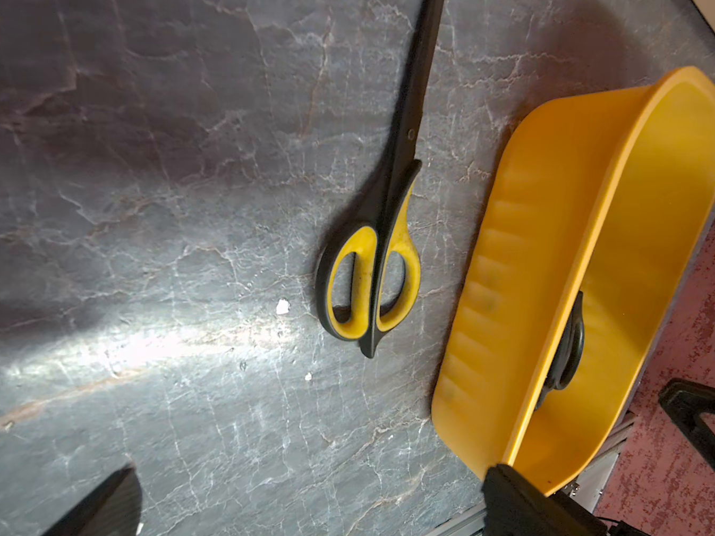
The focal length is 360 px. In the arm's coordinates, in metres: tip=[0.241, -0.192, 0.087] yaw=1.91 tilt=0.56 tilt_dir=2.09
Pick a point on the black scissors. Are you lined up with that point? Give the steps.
Black scissors: at (374, 236)
Where the gripper would land: (220, 347)
Offset right in the image ~ 0.073 m
Offset up in the image ~ 0.039 m
Image right, in the arm's axes = (cos(yaw), sin(yaw)) = (cos(1.91), sin(1.91)) = (-0.333, 0.943)
Image up, in the arm's axes = (-sin(yaw), cos(yaw)) = (-0.943, -0.333)
Move = offset right * image right + offset up * image up = 0.073 * (-0.333, 0.943) + 0.039 * (-0.943, -0.333) = (-0.061, 0.056) m
Target = tip + move = (0.241, -0.192) + (-0.061, 0.056) = (0.180, -0.136) m
Length of the move = sqrt((-0.061)**2 + 0.056**2) = 0.083 m
Lined up (within 0.02 m)? 0.083 >= 0.02, so no
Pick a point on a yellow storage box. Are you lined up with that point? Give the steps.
Yellow storage box: at (614, 161)
Where the gripper would land: (220, 347)
Offset right in the image ~ 0.157 m
Offset up in the image ~ 0.071 m
Image right, in the arm's axes = (cos(yaw), sin(yaw)) = (cos(1.91), sin(1.91)) = (-0.333, 0.943)
Image up, in the arm's axes = (-sin(yaw), cos(yaw)) = (-0.943, -0.333)
Move = offset right * image right + offset up * image up = 0.157 * (-0.333, 0.943) + 0.071 * (-0.943, -0.333) = (-0.119, 0.124) m
Target = tip + move = (0.241, -0.192) + (-0.119, 0.124) = (0.122, -0.068) m
Length of the move = sqrt((-0.119)**2 + 0.124**2) = 0.172 m
Lined up (within 0.02 m)? 0.172 >= 0.02, so no
